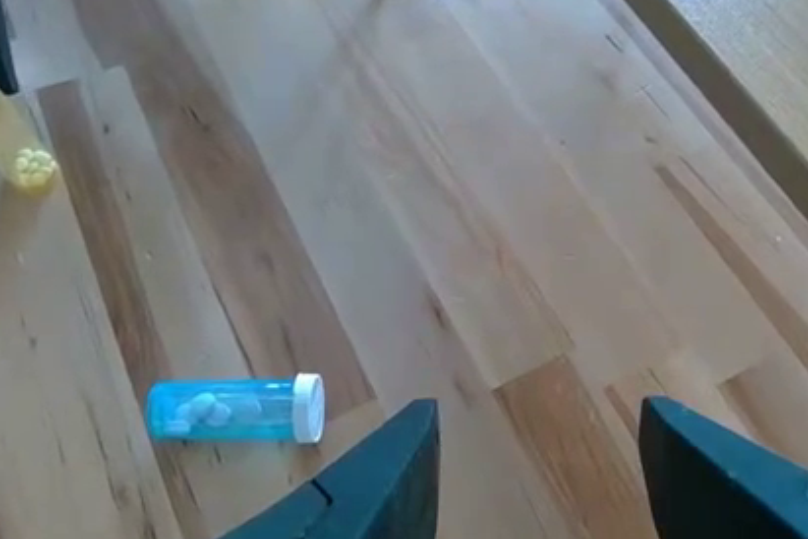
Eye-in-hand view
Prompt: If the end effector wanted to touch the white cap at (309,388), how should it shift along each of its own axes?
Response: left: 80 mm, down: 56 mm, forward: 122 mm

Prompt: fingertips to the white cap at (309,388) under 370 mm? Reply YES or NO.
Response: YES

